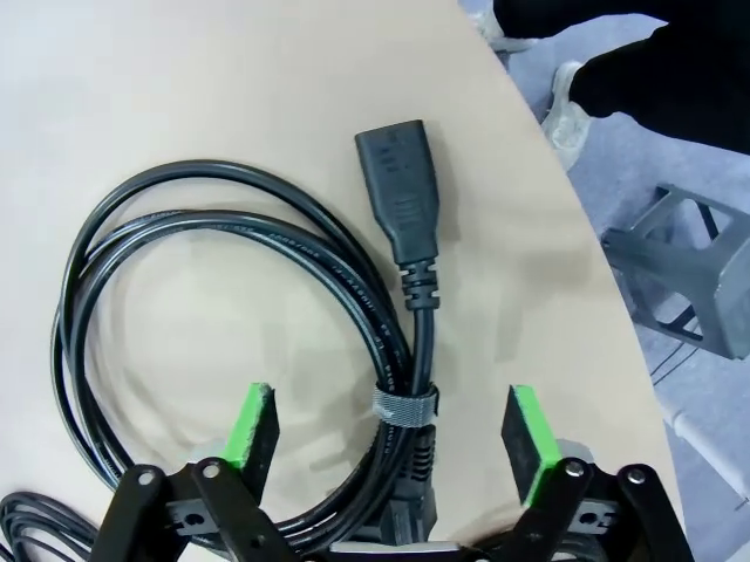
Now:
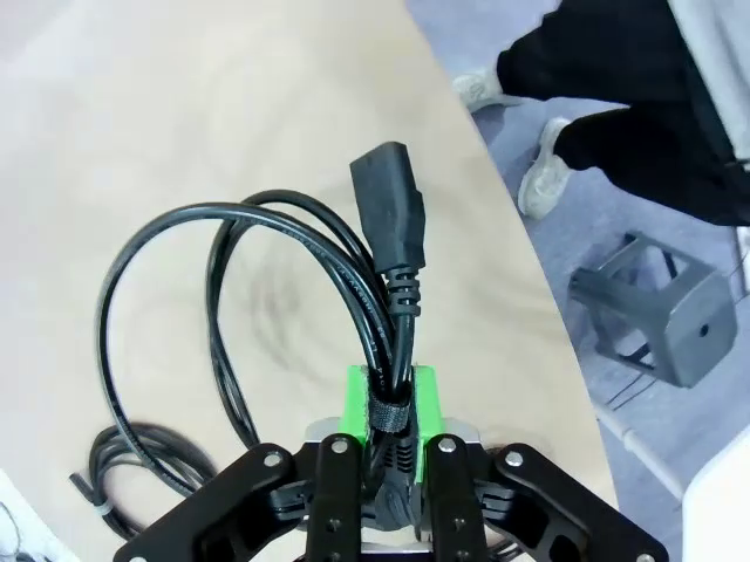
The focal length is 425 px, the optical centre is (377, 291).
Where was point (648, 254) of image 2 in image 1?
[682, 209]
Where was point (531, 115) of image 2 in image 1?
[539, 60]
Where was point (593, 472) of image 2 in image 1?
hidden
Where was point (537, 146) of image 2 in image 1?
[550, 95]
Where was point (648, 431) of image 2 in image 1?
[692, 403]
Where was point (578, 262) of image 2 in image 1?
[608, 222]
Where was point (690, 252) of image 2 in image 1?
[731, 204]
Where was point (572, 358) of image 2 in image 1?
[647, 382]
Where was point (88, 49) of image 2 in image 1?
out of view
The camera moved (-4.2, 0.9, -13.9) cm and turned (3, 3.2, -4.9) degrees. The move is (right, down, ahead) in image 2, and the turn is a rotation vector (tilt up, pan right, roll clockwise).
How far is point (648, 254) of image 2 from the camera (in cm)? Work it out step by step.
Match in image 1: (682, 209)
Lens distortion: too large to triangulate
Depth ≈ 118.2 cm
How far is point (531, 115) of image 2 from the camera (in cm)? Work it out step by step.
Match in image 1: (539, 60)
Lens distortion: too large to triangulate
Depth ≈ 106.8 cm
